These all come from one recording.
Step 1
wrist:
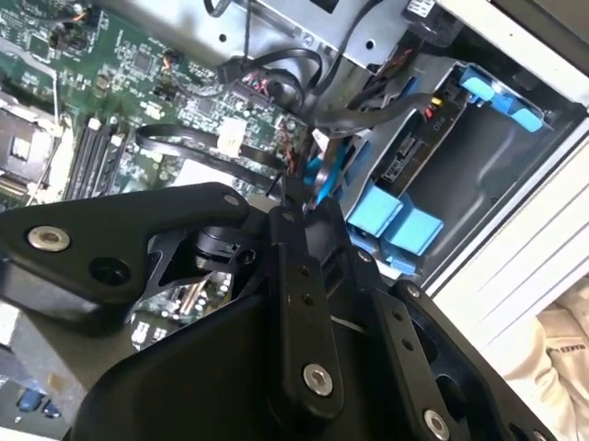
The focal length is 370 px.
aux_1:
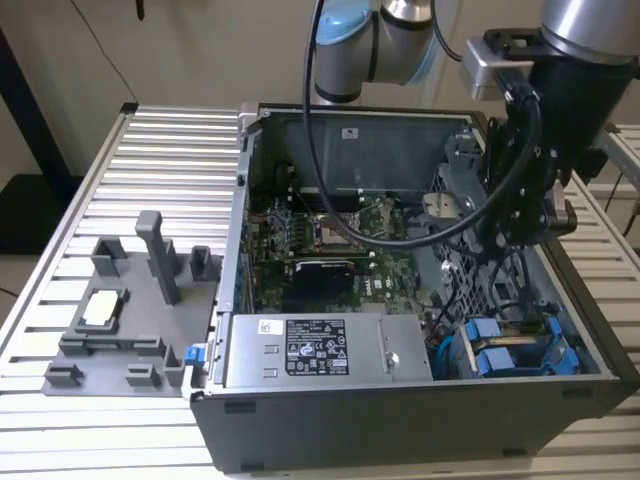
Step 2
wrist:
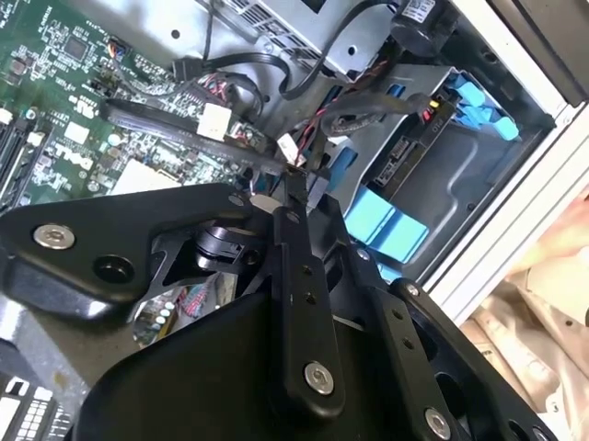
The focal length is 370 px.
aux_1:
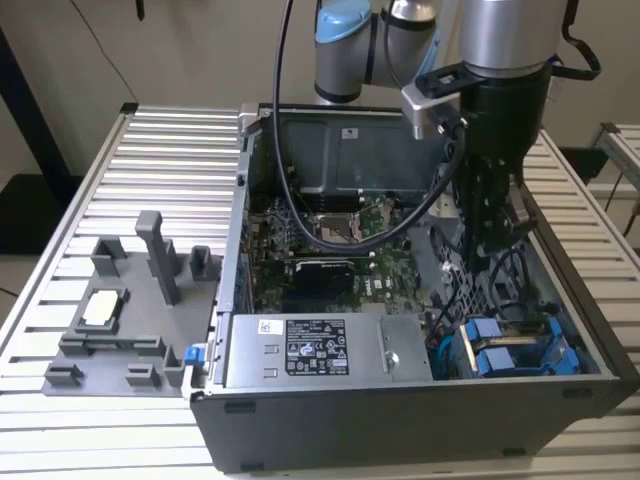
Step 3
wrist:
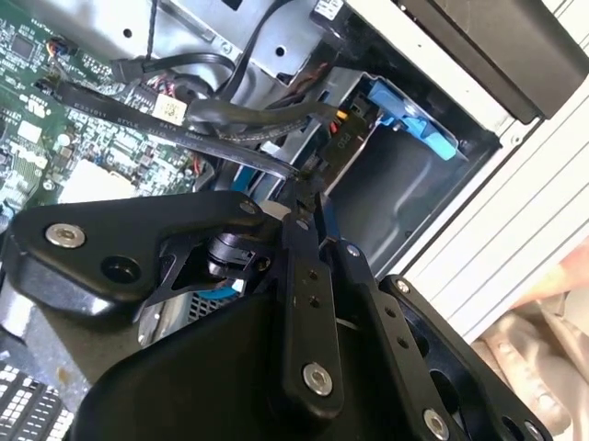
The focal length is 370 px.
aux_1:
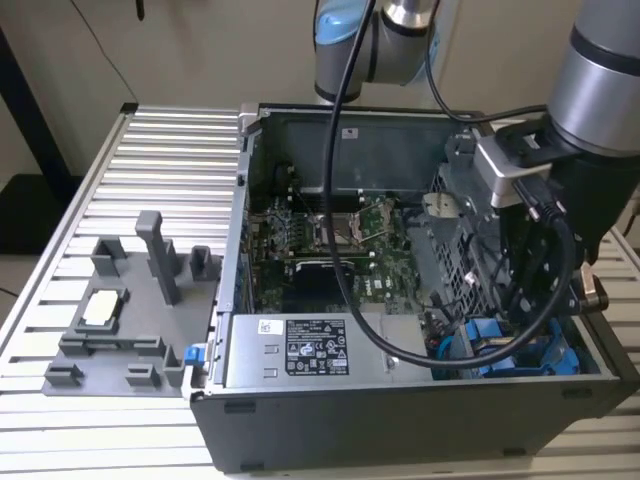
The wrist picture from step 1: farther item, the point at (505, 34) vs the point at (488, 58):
The point at (488, 58)
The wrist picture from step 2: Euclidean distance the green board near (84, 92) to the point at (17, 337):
24 centimeters
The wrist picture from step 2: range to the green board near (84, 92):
26 centimeters
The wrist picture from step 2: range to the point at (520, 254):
48 centimeters
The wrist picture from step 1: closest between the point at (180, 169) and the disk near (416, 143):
The disk near (416, 143)
